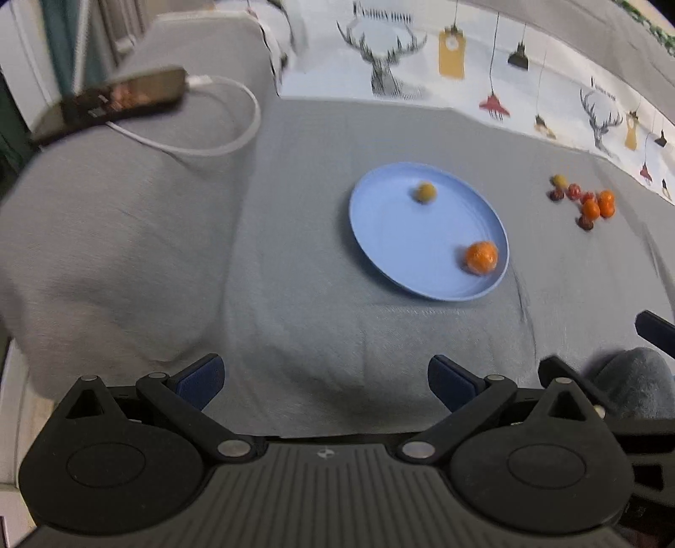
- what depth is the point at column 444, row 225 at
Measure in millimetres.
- The camera is 365 mm from the point at column 444, row 225.
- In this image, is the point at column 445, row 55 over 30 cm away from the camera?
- Yes
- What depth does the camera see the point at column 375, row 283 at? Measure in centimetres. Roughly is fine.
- Maybe 33 cm.
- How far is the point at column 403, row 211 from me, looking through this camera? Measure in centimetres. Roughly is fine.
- The camera is 37 cm from the point at column 403, row 211.
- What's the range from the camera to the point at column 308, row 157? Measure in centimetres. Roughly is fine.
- It's roughly 42 cm from the lens.
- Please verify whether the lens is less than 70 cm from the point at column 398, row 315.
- Yes
